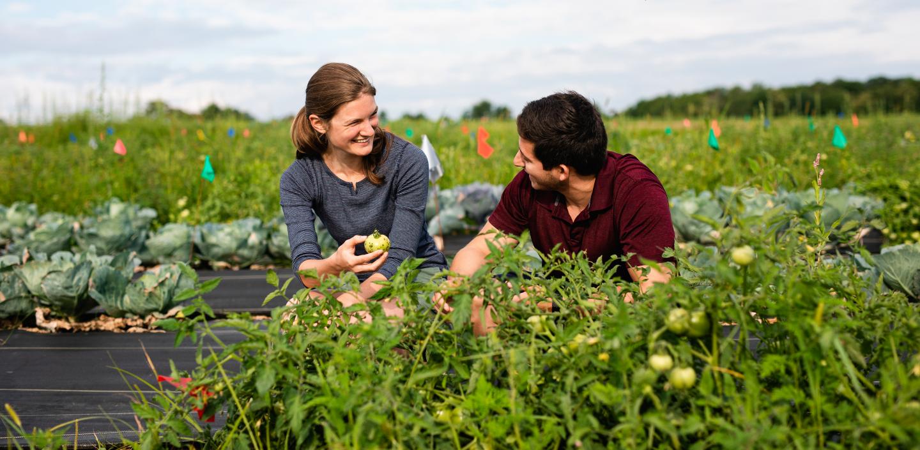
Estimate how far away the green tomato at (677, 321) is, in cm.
112.5
